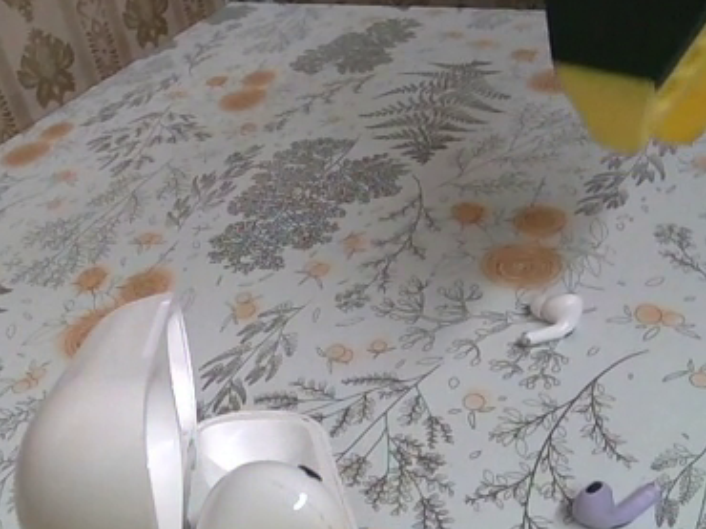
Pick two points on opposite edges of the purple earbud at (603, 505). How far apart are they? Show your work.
True size ≈ 2.7 cm
Endpoints: (575, 505), (651, 507)
Size in pixels = √((651 − 575)² + (507 − 505)²) = 76 px
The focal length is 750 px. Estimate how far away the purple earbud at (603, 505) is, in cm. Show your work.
Depth = focal length × true size ÷ size in pixels = 750 × 2.7 ÷ 76 = 26.6 cm
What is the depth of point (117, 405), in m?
0.065
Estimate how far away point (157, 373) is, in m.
0.076
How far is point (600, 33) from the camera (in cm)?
23.2
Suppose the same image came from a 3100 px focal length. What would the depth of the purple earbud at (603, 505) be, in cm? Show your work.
Depth = focal length × true size ÷ size in pixels = 3100 × 2.7 ÷ 76 = 110.1 cm
